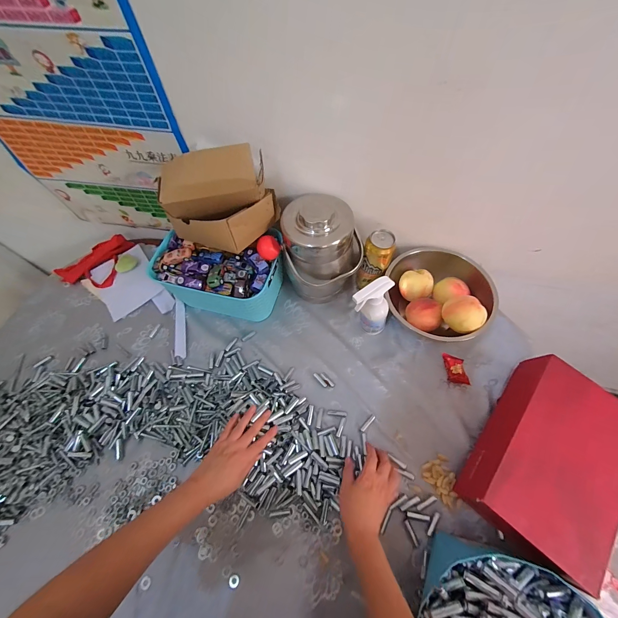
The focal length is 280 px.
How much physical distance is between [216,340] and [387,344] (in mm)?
410

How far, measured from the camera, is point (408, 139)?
623 millimetres

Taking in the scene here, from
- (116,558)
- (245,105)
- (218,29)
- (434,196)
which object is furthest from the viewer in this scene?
(434,196)

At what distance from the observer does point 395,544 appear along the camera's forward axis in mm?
474

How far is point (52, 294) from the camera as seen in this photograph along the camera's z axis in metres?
0.752

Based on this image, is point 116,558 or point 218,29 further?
point 218,29

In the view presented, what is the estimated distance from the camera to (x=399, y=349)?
0.642 meters

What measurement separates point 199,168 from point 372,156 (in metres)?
0.392

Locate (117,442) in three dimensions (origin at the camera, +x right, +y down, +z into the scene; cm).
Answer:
(-39.0, 27.2, 56.8)

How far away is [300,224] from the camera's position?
1.808ft

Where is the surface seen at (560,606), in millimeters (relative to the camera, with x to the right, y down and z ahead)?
(341, 402, 377)

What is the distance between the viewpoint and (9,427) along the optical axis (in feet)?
1.818

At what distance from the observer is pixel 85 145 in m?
0.605

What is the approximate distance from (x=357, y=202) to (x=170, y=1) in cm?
46.0

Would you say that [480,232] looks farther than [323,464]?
Yes

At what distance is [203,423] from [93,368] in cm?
31.5

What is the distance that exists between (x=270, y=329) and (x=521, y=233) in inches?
25.30

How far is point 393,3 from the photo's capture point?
52.7 cm

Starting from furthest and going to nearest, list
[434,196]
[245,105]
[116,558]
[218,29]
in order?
[434,196], [245,105], [218,29], [116,558]

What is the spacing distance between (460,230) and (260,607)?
2.730ft

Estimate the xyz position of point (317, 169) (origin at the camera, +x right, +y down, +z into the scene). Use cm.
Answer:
(1.9, -31.7, 63.5)

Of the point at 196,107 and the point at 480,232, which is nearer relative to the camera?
the point at 196,107

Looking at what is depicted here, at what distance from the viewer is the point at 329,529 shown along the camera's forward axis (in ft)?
1.610
